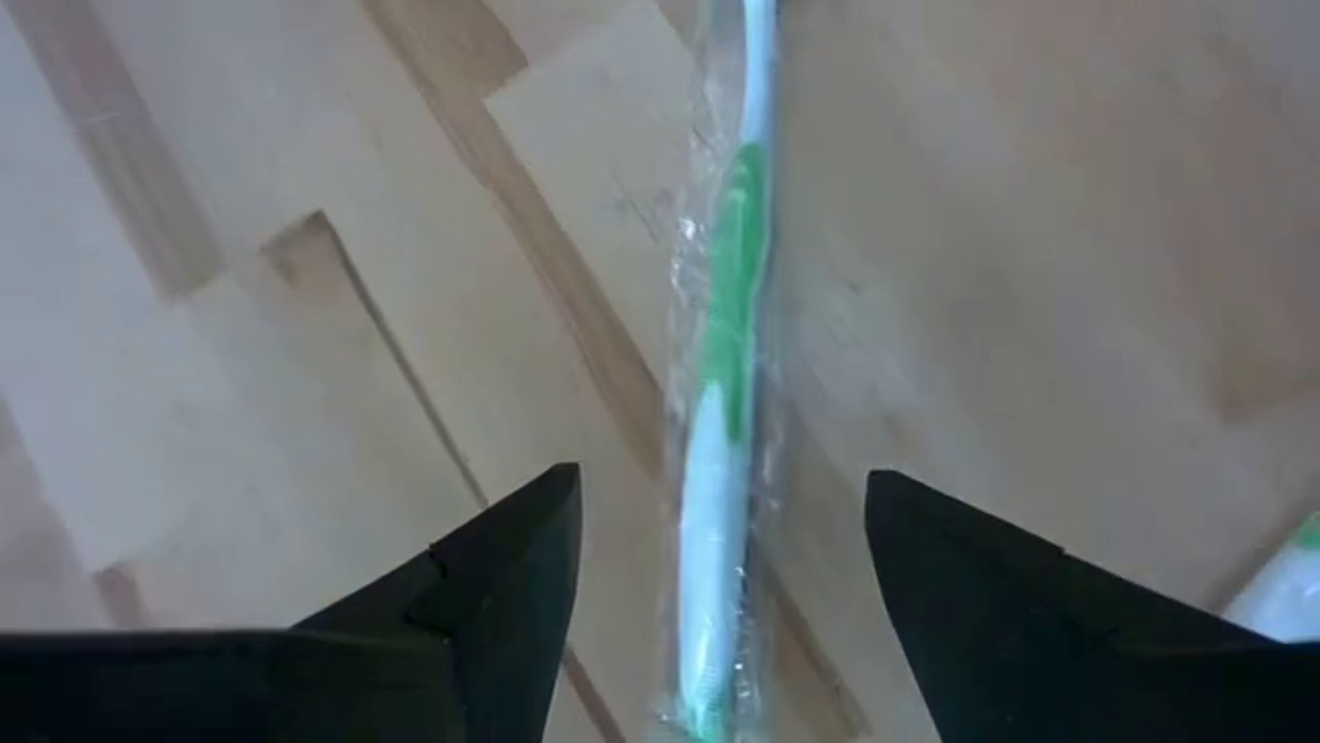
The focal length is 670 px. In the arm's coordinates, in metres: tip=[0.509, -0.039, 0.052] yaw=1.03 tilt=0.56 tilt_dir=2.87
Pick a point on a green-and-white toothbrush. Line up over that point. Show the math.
Green-and-white toothbrush: pixel (718, 413)
Where the gripper would land: (737, 495)
Offset right in the image ≈ -0.003 m
Offset up in the image ≈ 0.016 m
Image right, in the arm's axes = (cos(yaw), sin(yaw)) = (cos(1.03), sin(1.03)) = (0.515, 0.857)
Image up, in the arm's axes = (-sin(yaw), cos(yaw)) = (-0.857, 0.515)
Move = offset right · image right + offset up · image up = -0.003 · (0.515, 0.857) + 0.016 · (-0.857, 0.515) = (-0.015, 0.006) m
Target = tip + move = (0.509, -0.039) + (-0.015, 0.006) = (0.494, -0.033) m
Distance to move = √((-0.015)² + 0.006²) = 0.016 m
Lined up to begin with (within 0.02 m)? 0.016 < 0.02, so yes
